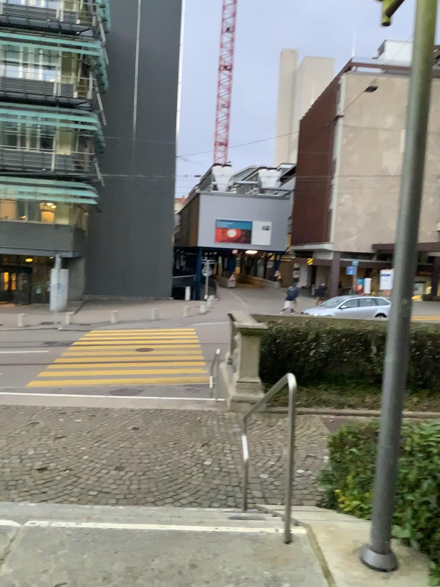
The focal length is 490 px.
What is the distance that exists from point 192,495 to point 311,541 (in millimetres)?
1866

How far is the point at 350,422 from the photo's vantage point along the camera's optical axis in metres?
4.51

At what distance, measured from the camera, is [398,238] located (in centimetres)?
256

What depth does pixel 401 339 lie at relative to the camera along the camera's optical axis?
2.59 metres

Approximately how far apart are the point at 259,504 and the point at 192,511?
5.33 ft

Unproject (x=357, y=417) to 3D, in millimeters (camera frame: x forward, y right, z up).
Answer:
(4496, 1276, -1201)

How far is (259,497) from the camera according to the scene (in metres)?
4.72

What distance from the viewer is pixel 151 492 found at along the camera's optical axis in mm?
4348

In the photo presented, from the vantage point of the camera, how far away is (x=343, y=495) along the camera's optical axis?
12.6 feet

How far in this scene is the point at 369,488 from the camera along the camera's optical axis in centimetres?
379

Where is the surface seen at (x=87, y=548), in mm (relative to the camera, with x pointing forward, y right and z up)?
(2658, -720, -1422)

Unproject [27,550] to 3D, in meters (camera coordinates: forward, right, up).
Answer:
(2.61, -1.02, -1.41)

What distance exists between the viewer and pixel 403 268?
2.56 m

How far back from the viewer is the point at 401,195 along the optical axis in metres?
2.55
